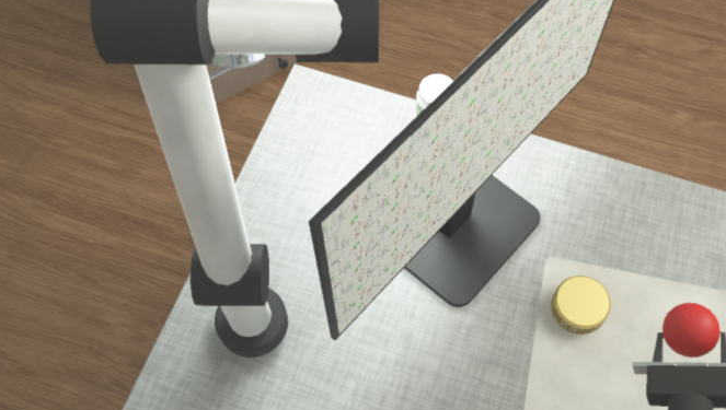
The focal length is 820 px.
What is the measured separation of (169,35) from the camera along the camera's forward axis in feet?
2.26

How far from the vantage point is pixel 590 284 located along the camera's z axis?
1.22 metres

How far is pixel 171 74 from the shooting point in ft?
2.42

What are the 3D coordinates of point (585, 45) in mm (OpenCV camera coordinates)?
(316, -228, 1155)

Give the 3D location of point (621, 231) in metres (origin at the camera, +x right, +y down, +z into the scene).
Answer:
(0.415, 0.042, 1.300)

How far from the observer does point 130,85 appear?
2275 millimetres

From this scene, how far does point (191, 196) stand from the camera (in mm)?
882

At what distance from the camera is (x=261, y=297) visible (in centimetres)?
103.7

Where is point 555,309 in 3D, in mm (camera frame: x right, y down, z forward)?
(288, 157, 1214)

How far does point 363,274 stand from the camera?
100.3cm

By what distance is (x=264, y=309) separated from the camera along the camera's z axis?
1.16 meters

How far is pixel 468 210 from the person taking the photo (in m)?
1.27
